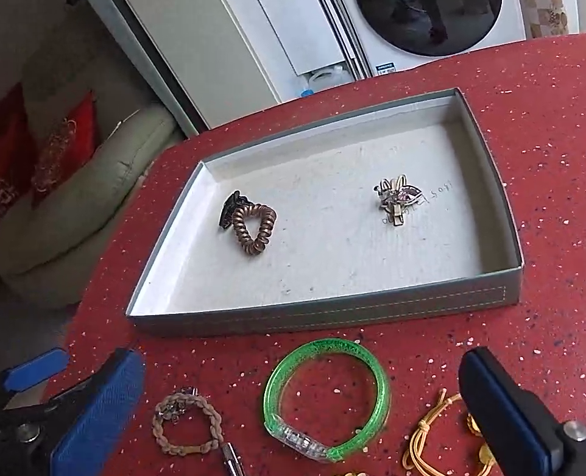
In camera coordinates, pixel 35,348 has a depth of 52 inches.
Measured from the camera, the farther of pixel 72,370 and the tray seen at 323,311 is pixel 72,370.
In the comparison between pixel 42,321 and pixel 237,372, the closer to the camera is pixel 237,372.
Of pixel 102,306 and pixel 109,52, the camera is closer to pixel 102,306.
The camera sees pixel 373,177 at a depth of 13 inches.
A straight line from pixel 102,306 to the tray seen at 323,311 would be 11 inches long.
